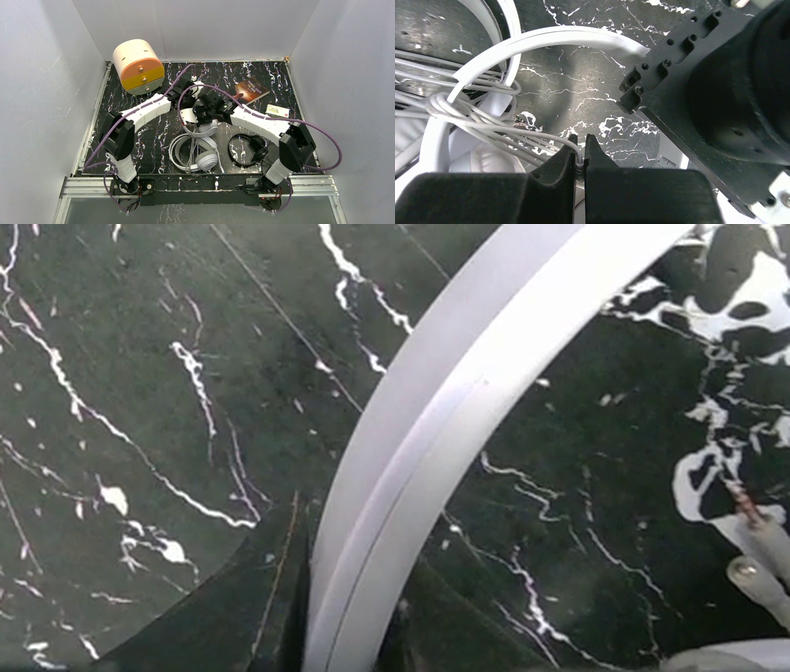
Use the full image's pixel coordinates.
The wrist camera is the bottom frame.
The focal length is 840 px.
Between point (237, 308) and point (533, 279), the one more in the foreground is point (533, 279).
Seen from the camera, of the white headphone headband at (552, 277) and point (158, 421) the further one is point (158, 421).
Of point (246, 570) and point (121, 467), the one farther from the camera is point (121, 467).
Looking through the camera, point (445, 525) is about 24 cm away.
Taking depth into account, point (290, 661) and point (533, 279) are 5 cm apart.
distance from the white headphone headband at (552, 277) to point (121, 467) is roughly 17 cm
